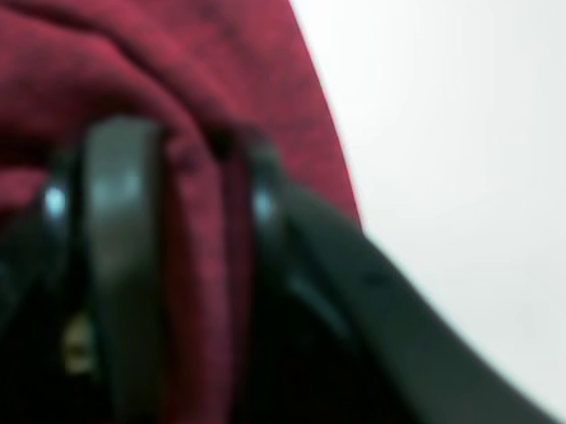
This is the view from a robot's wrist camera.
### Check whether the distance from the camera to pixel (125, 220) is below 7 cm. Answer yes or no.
no

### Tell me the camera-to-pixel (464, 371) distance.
7.2 cm

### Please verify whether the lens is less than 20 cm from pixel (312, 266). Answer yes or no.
yes

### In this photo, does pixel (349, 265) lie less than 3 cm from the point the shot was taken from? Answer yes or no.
no

